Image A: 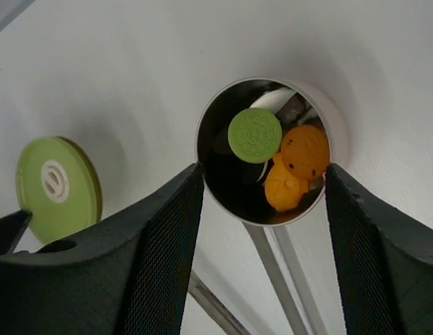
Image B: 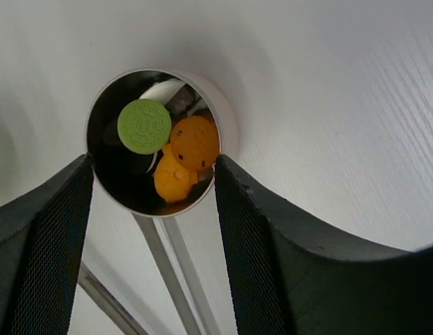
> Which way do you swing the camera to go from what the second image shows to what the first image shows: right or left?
left
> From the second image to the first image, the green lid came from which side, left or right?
left
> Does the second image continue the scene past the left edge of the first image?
no
